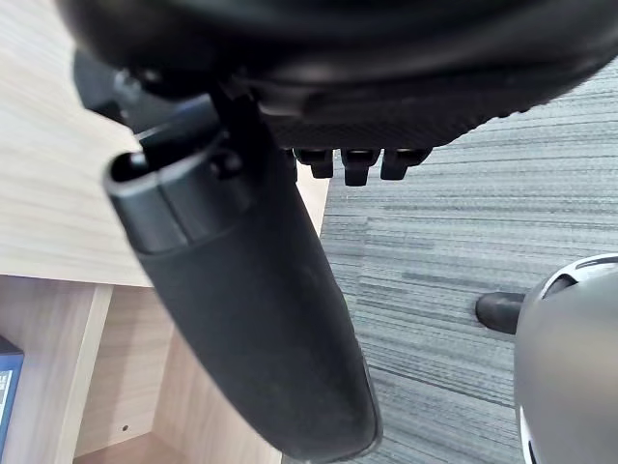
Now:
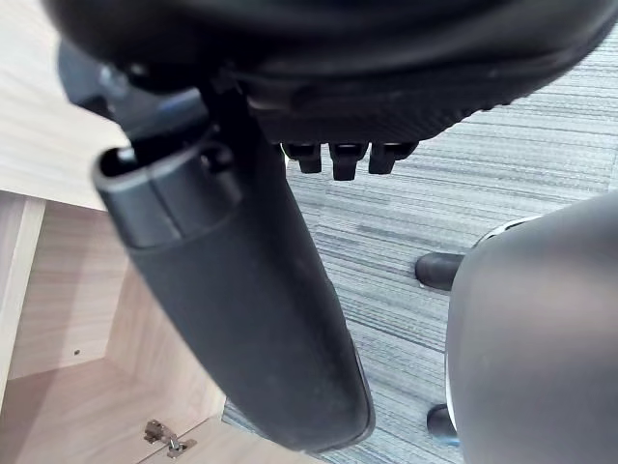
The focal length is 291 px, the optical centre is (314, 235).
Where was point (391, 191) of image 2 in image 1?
[434, 235]
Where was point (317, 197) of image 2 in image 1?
[356, 248]
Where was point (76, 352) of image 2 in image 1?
[124, 428]
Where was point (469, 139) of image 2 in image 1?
[510, 176]
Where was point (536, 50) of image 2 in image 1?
on the gripper
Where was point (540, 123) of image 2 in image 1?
[583, 152]
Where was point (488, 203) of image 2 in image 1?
[544, 238]
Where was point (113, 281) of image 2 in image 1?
[159, 350]
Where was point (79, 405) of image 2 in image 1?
out of view
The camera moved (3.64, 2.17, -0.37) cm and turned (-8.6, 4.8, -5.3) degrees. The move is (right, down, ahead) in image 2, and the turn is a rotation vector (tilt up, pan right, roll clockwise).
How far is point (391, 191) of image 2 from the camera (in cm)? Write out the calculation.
In image 1: (434, 235)
Lens distortion: small
Without the rotation = (434, 235) rotated by (8.6, -4.8, 5.3) degrees = (409, 202)
Disparity in x = 409 - 391 = 18 px
Pixels from centre = 409 - 314 = 95 px
Depth = (focal length * move right - pixels from centre * move ahead) / disparity = (291 * 3.64 - 95 * (-0.37)) / 18 = (1059.24 - (-35.15)) / 18 = 1094.39 / 18 = 60.8 cm
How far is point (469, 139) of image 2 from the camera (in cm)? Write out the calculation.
In image 1: (510, 176)
Lens distortion: small
Without the rotation = (510, 176) rotated by (8.6, -4.8, 5.3) degrees = (489, 151)
Disparity in x = 489 - 469 = 20 px
Pixels from centre = 489 - 314 = 175 px
Depth = (focal length * move right - pixels from centre * move ahead) / disparity = (291 * 3.64 - 175 * (-0.37)) / 20 = (1059.24 - (-64.75)) / 20 = 1123.99 / 20 = 56.2 cm
